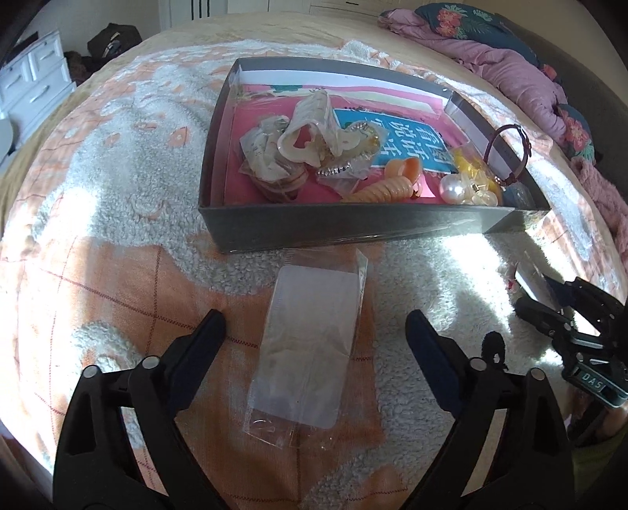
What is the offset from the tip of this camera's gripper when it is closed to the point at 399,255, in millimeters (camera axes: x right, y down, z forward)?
(52, -32, 10)

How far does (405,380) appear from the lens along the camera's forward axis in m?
0.104

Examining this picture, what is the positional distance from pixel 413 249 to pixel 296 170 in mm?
87

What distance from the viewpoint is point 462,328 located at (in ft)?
0.397

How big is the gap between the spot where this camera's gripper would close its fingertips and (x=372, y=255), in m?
0.047

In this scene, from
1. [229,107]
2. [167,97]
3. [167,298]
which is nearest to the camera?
[167,298]

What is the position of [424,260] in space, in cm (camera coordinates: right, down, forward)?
(7.0, 0.6, 14.2)

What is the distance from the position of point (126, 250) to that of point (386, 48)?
787 millimetres

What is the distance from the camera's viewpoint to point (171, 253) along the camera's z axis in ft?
0.390

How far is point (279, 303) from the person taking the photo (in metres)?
0.104

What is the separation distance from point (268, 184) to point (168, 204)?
7.1 cm

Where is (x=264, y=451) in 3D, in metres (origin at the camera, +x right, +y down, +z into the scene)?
(-0.022, 0.089, 0.078)

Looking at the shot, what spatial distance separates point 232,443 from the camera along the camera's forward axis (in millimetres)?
77

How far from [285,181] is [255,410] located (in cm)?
11.4

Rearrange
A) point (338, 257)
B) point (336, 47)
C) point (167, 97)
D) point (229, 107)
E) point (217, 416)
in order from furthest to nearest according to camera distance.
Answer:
point (336, 47) > point (167, 97) > point (229, 107) > point (338, 257) > point (217, 416)

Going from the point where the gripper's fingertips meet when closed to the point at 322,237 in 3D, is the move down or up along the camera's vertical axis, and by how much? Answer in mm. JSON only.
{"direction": "up", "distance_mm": 42}

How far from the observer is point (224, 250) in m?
0.123

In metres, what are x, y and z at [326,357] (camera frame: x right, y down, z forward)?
(0.005, 0.044, 0.091)

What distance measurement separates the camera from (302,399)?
0.272 feet

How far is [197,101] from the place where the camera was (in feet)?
0.645

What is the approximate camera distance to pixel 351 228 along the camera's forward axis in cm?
12.4

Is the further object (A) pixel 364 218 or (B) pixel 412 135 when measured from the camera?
(B) pixel 412 135

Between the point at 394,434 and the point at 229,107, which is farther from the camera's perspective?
the point at 229,107

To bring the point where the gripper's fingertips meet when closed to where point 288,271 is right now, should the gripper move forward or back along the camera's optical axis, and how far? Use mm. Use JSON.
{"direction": "back", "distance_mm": 19}

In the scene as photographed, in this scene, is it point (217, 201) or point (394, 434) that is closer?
point (394, 434)

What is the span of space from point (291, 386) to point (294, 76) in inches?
11.57

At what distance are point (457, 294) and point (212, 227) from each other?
0.145 metres
